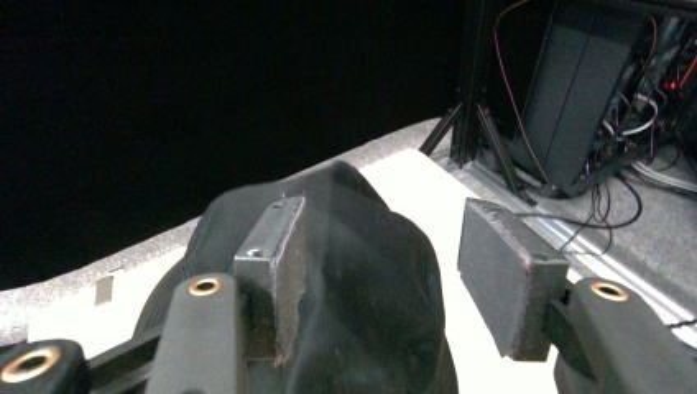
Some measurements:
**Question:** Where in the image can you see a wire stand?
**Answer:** No wire stand in view.

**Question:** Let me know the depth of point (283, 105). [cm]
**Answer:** 117.7 cm.

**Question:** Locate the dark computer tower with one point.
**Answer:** (576, 91)

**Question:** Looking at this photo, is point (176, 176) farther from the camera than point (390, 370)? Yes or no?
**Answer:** Yes.

